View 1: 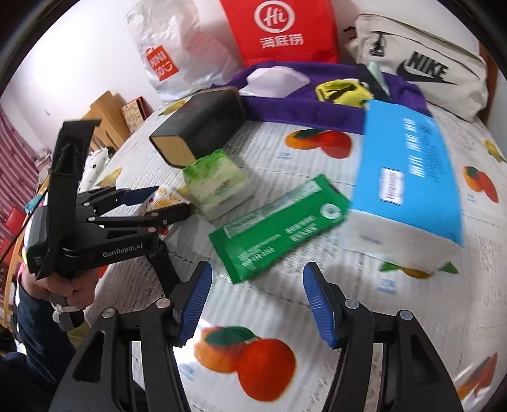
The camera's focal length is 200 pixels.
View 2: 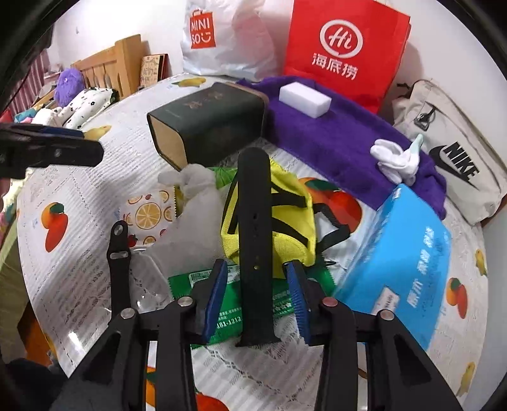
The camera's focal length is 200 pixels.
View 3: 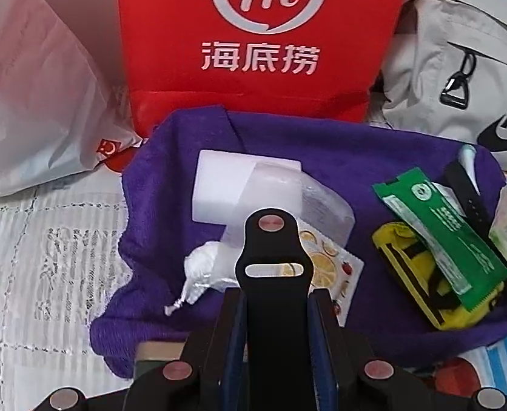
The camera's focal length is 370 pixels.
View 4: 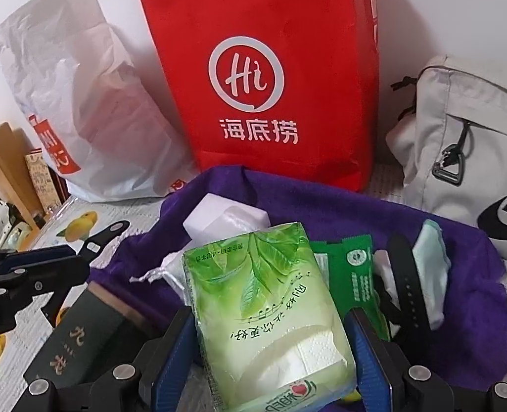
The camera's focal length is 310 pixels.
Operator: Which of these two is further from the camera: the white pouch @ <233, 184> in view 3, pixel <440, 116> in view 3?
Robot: pixel <440, 116> in view 3
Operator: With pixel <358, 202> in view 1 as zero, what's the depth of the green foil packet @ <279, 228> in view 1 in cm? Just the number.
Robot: 5.9
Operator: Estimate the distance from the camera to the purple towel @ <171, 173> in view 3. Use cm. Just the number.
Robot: 28.5
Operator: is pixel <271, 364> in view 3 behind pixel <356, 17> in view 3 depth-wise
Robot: No
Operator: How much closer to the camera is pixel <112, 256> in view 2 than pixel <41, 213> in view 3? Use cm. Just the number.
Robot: 14.5
